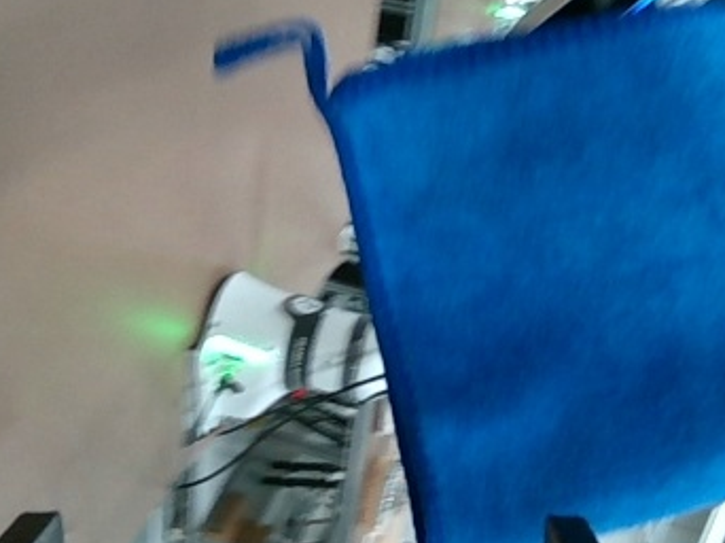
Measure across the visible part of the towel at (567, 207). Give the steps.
Physical size ≈ 14.1 cm
Endpoints: (497, 39), (694, 508)
Apparent size = √((694 - 497)² + (508 - 39)²) = 509 px
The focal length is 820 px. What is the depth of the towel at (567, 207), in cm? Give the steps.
Depth = focal length · physical size / apparent size = 820 · 14.1 / 509 = 22.7 cm
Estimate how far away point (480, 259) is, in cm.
22.0
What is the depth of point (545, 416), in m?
0.20
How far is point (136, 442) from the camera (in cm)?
94.3
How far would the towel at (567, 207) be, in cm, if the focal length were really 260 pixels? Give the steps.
Depth = focal length · physical size / apparent size = 260 · 14.1 / 509 = 7.2 cm
